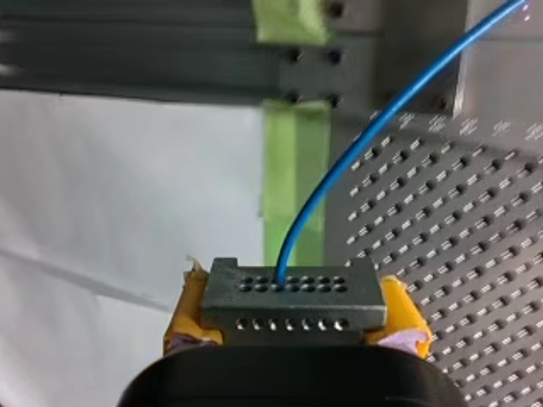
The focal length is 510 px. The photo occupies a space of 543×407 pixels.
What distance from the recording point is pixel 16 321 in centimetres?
58.1

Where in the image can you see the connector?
(294, 294)

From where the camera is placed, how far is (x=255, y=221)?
1.363 feet

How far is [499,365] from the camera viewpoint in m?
0.379

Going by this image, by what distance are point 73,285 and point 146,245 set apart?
111 mm

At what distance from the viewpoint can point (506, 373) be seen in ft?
1.243

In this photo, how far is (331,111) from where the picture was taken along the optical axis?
1.193 ft

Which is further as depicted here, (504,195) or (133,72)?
(133,72)

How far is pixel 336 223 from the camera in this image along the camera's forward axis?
39.0 cm

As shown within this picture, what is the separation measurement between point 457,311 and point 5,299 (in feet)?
1.559

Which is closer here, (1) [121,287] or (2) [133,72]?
(2) [133,72]

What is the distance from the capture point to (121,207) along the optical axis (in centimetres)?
46.6

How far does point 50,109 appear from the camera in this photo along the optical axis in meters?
0.458

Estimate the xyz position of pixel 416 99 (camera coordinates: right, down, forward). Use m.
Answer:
(0.095, -0.068, 0.336)

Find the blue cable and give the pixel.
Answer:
[341, 165]

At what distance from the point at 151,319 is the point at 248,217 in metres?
0.160

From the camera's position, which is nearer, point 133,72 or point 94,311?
point 133,72

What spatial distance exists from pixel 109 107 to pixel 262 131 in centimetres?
13.7

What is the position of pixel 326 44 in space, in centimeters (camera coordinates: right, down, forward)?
(3.8, -10.8, 35.0)
